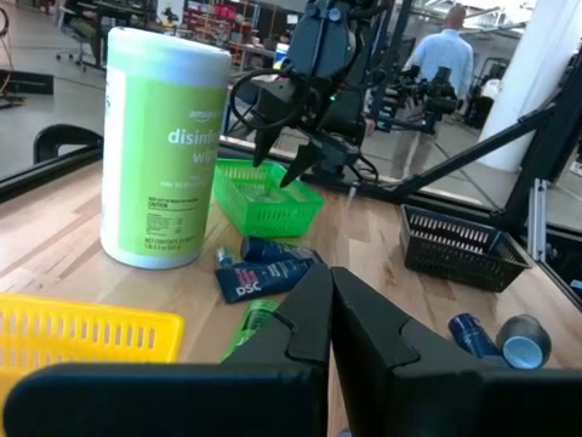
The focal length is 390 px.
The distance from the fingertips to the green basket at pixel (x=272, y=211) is 39.1 centimeters.
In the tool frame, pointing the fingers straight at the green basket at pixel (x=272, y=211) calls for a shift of 3.7 centimeters to the left and 10.2 centimeters down.
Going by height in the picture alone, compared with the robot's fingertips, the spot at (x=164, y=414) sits lower.
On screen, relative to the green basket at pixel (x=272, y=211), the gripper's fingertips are lower.
